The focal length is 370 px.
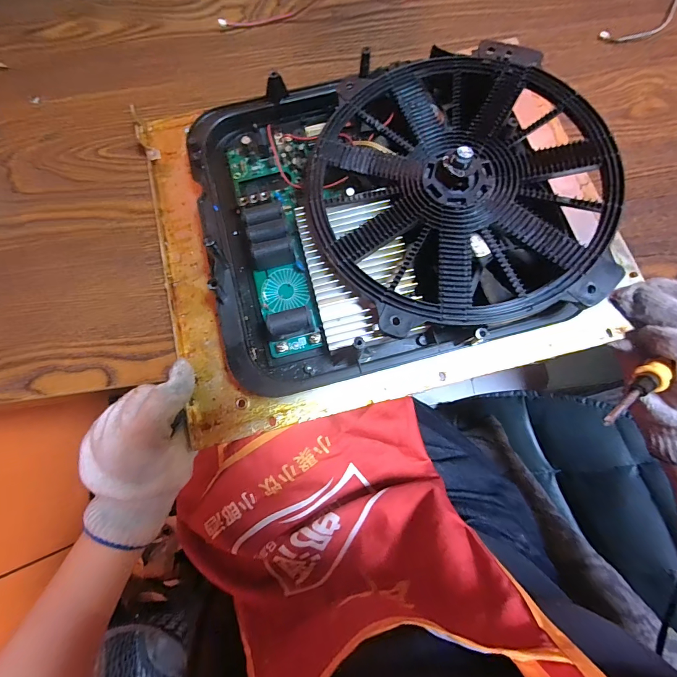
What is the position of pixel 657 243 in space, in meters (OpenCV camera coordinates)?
(0.290, -0.087, 0.344)

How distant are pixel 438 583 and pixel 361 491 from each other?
0.477ft

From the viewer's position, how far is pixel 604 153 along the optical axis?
0.930ft

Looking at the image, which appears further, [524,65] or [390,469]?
[390,469]

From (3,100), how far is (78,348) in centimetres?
28.9

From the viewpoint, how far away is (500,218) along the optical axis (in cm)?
28.4

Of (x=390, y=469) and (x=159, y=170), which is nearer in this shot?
(x=159, y=170)

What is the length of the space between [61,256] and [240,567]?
1.299 ft

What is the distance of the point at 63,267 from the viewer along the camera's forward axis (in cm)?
33.1

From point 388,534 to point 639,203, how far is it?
0.395m

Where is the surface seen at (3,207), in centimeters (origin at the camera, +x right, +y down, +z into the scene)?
(-32.9, -12.8, 34.0)

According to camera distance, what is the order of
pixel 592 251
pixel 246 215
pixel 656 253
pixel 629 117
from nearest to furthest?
pixel 592 251 < pixel 246 215 < pixel 656 253 < pixel 629 117

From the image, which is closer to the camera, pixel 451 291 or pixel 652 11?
pixel 451 291

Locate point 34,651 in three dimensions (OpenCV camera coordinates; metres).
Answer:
(-0.200, 0.206, 0.238)

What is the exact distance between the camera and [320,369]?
309 mm

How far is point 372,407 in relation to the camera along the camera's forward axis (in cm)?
42.9

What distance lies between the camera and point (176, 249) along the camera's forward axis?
334mm

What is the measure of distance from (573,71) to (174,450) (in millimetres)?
542

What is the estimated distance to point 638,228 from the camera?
34.8 centimetres

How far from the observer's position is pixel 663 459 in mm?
331

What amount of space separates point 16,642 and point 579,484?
64.5 centimetres

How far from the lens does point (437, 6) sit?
0.405 m

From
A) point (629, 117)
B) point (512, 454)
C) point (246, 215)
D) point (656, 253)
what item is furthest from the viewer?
point (512, 454)
